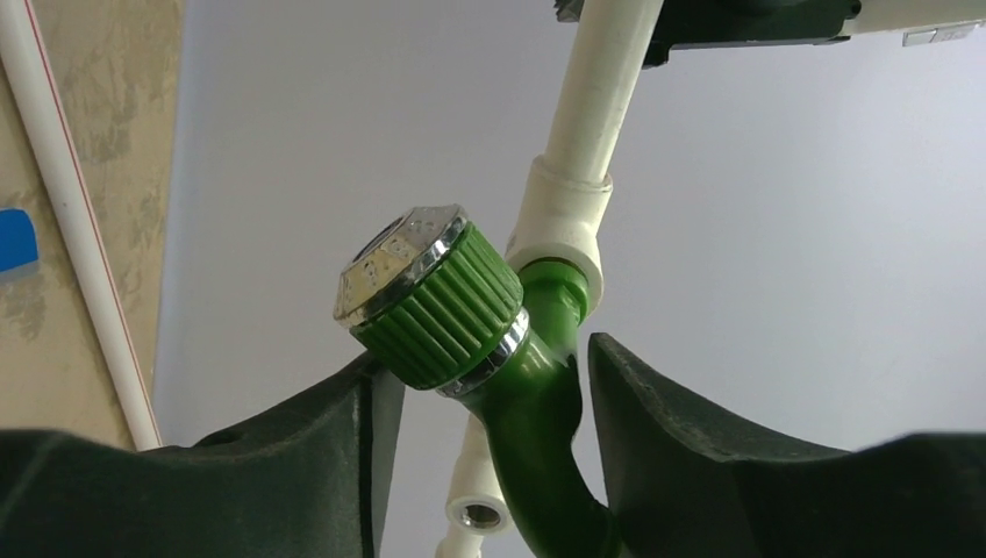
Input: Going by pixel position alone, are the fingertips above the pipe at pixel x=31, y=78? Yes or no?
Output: No.
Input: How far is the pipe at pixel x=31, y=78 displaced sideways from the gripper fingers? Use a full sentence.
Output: I need to move sideways to line up with the pipe at pixel x=31, y=78, and the move is 33.1 centimeters left.
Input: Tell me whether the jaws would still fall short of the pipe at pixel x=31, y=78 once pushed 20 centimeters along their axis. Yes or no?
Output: yes
